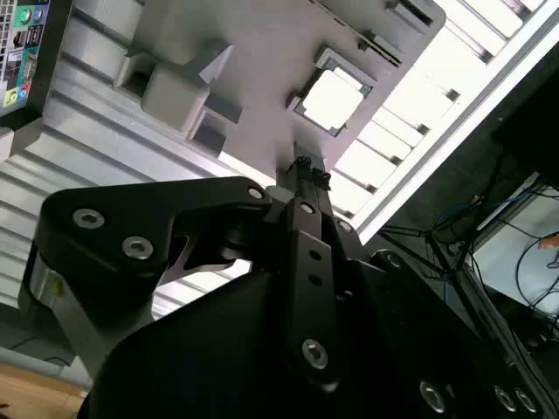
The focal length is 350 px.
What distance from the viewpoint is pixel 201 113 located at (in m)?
0.288

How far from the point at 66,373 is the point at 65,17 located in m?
0.878

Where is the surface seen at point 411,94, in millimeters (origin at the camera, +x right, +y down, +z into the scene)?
(126, -106, 324)

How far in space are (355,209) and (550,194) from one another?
1141mm

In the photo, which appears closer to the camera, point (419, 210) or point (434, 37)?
point (434, 37)

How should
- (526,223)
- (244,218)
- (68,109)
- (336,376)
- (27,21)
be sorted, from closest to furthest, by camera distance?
(336,376) → (244,218) → (27,21) → (68,109) → (526,223)

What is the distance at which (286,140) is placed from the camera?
34.3 centimetres

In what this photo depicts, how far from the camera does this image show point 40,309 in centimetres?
8.0

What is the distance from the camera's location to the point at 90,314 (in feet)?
0.221

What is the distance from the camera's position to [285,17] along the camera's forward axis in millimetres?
285

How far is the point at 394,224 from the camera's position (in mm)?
1433

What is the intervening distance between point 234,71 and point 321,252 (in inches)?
10.08

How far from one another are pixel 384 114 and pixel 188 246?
0.284 meters

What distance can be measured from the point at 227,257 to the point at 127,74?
231 millimetres

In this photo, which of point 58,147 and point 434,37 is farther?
point 58,147

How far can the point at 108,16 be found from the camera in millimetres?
292

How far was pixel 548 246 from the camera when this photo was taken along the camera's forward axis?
128.8 centimetres

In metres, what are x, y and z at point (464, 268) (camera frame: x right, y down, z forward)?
(0.596, 0.194, 1.103)

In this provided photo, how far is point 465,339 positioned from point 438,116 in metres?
0.293

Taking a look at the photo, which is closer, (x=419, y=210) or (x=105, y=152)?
(x=105, y=152)

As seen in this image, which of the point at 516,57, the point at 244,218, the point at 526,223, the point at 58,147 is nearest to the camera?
the point at 244,218

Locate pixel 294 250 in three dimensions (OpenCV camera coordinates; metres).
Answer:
(0.004, 0.011, 0.092)

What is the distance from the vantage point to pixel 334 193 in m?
0.382
